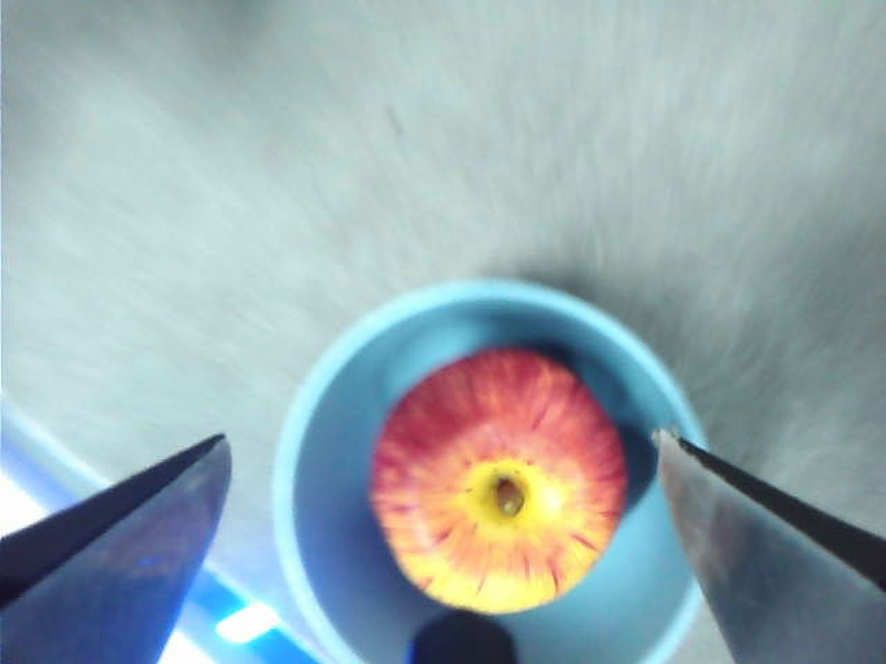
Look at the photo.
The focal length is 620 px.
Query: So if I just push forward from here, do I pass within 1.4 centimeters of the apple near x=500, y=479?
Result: No.
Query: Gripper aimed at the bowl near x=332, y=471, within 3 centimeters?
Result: No.
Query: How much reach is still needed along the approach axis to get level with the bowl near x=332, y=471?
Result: Approximately 6.9 centimeters.
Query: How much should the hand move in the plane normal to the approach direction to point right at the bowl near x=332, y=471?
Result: Left 4.0 centimeters, down 4.4 centimeters.
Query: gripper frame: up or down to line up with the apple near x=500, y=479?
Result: Down.
